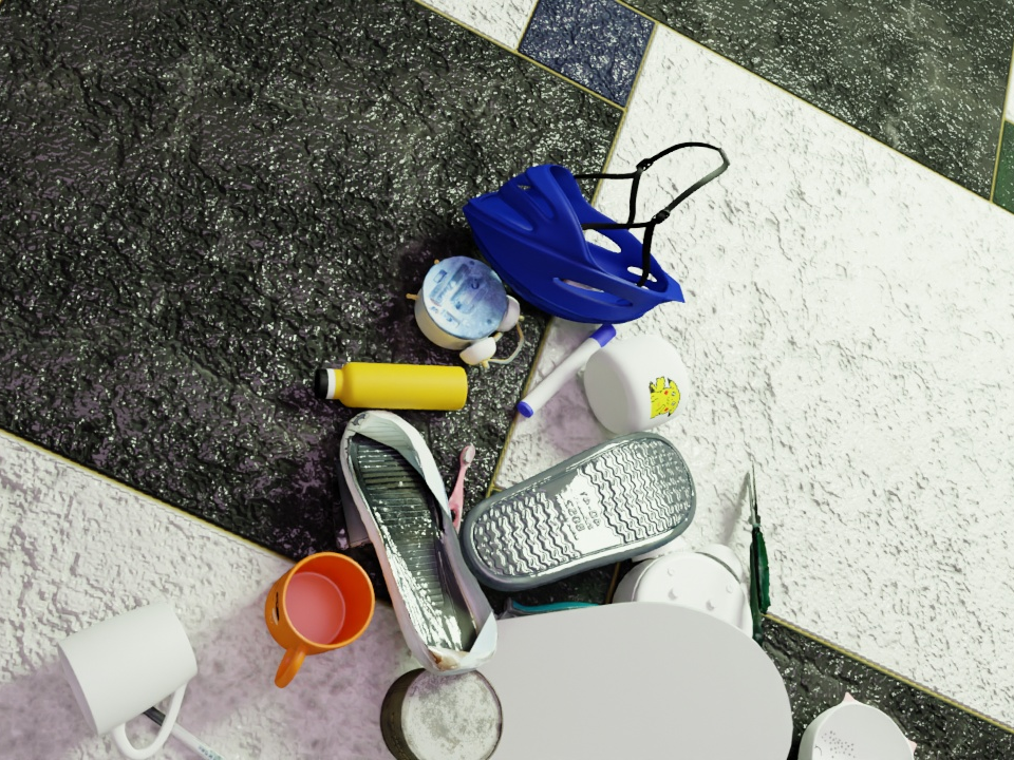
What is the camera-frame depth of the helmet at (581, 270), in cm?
95.9
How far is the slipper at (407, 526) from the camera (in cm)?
87.1
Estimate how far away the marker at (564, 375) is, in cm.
100.6
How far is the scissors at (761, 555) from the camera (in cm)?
98.0
